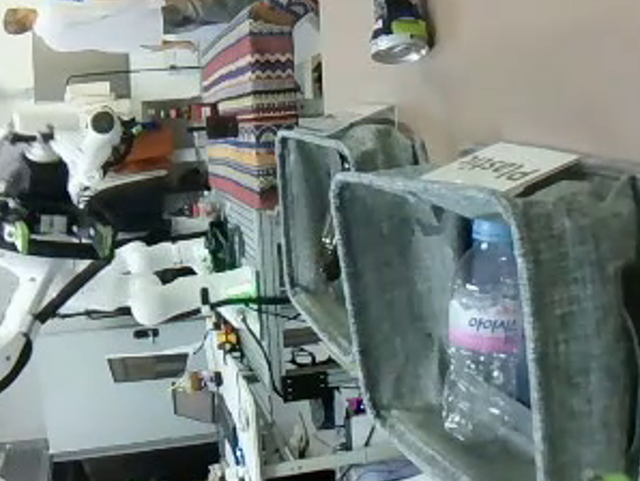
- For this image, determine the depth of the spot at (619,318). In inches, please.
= 15.0
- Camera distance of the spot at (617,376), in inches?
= 15.2
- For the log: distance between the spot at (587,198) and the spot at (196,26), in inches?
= 158.2
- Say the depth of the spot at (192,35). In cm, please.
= 428.7
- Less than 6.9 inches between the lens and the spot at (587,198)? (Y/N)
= N
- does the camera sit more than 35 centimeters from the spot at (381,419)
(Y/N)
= Y
